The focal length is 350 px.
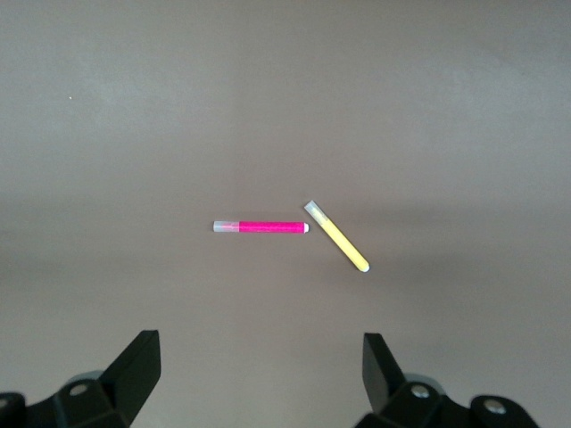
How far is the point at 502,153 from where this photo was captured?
0.488 m

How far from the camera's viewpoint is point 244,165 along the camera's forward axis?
479 millimetres

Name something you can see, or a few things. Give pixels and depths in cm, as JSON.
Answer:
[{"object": "yellow pen", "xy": [338, 237], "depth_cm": 50.1}]

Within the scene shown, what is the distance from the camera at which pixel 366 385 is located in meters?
0.142

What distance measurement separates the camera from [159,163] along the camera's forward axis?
474mm

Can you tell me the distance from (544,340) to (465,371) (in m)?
0.137

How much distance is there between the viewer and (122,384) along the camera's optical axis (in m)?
0.115

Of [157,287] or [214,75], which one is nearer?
[214,75]

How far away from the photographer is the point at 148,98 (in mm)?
455

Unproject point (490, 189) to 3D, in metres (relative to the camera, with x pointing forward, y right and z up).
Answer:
(0.499, 0.295, 0.038)

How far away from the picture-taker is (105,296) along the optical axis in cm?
51.3

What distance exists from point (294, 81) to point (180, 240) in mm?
273

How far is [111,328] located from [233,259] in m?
0.221

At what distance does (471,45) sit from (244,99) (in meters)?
0.310

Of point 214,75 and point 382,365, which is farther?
point 214,75

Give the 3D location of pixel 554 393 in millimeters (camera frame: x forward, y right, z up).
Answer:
(580, 451, -302)

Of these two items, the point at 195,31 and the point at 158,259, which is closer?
the point at 195,31

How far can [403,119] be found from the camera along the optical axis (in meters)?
0.473
